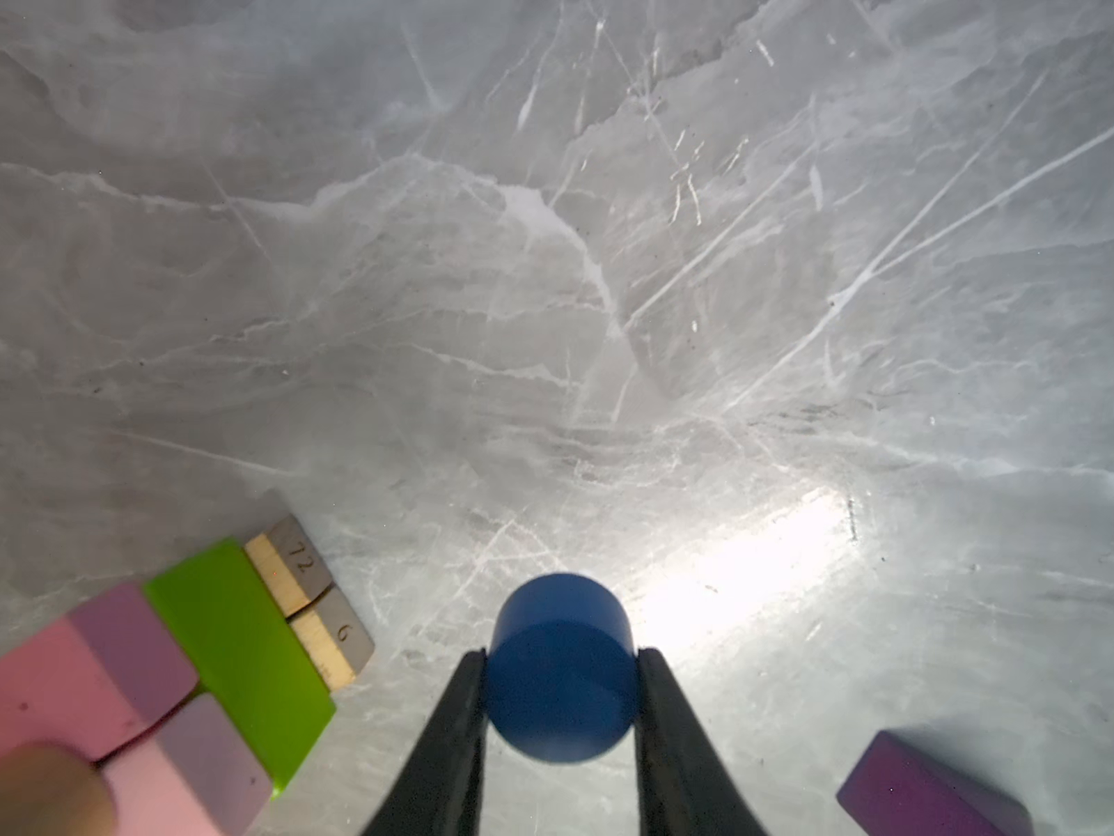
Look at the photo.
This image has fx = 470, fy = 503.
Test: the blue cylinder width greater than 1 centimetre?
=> Yep
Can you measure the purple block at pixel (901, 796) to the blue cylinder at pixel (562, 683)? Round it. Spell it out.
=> Fourteen centimetres
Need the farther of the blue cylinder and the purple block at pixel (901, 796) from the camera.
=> The purple block
